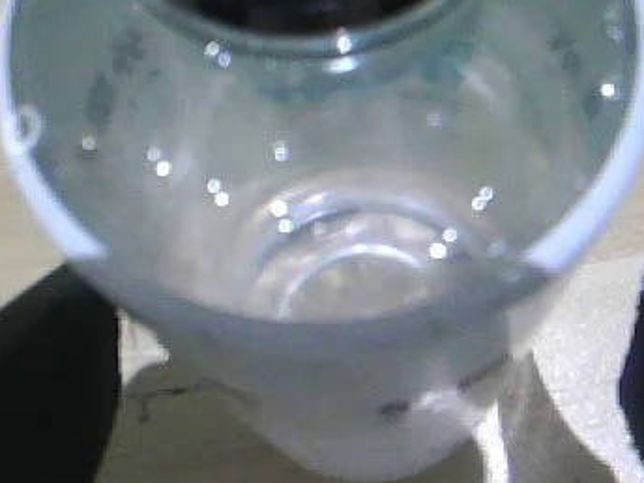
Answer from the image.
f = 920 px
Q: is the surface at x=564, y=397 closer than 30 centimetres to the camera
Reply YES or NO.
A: YES
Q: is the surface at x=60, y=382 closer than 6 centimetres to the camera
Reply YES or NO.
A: NO
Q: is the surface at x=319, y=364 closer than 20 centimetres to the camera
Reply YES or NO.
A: YES
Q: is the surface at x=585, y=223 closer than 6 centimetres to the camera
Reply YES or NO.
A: NO
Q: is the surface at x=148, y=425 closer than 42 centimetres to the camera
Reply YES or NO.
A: YES
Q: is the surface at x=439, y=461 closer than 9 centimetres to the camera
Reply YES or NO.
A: NO
